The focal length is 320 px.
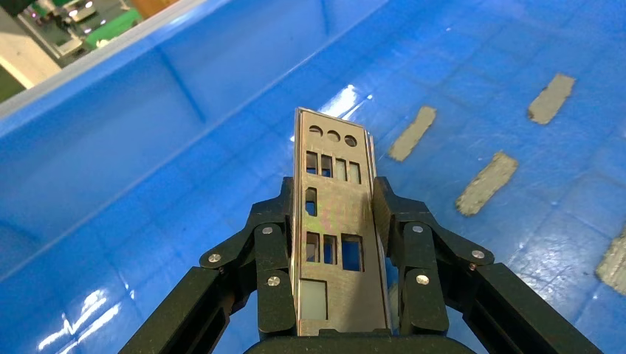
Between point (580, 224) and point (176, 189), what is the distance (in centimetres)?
22.0

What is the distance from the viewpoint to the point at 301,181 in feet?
0.500

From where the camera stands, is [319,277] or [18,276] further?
[18,276]

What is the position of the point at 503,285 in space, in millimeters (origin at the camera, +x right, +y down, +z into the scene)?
(54, 29, 90)

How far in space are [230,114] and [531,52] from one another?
211 millimetres

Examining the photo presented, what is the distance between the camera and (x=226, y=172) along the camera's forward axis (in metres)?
0.201

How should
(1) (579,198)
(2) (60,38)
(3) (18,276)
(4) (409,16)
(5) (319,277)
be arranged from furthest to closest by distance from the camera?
1. (2) (60,38)
2. (4) (409,16)
3. (3) (18,276)
4. (1) (579,198)
5. (5) (319,277)

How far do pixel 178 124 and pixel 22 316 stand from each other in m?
0.134

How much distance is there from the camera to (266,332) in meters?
0.079

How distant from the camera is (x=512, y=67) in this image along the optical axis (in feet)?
0.698

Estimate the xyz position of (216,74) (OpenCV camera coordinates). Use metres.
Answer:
(-0.062, -0.068, 0.203)

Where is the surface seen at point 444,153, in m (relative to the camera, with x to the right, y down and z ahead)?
(0.075, -0.016, 0.185)

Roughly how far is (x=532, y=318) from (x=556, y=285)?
0.082 metres

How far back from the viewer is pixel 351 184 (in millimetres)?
164

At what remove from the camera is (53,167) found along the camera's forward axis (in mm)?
170

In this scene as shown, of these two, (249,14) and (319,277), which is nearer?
(319,277)

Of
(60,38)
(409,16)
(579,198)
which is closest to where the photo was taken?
(579,198)

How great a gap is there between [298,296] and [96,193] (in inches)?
5.85

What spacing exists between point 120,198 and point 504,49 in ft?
0.910

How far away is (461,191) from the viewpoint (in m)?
0.171

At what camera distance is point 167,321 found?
80mm

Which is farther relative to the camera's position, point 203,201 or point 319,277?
point 203,201

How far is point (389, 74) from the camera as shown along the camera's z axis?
0.225 metres
